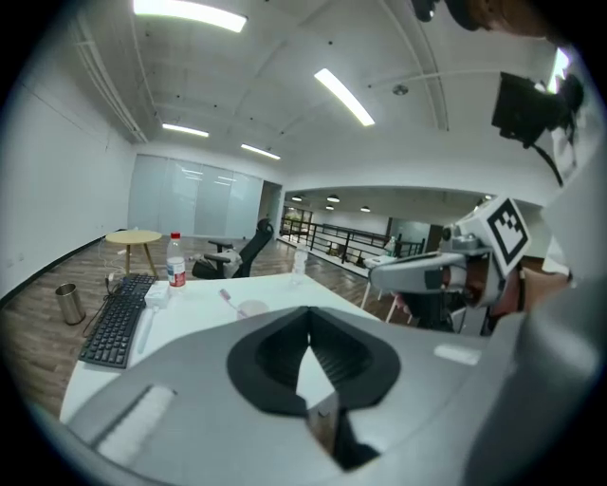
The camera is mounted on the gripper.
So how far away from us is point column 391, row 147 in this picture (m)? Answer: 2.595 metres from the camera.
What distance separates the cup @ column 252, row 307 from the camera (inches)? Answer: I'd estimate 13.3 inches.
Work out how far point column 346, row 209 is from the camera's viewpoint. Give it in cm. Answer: Its depth is about 522.1 centimetres.
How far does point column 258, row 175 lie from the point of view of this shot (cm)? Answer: That's 489.8 centimetres.
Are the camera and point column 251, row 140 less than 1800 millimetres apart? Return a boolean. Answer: False
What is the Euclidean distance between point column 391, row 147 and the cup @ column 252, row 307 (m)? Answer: They're about 3.795 metres apart.
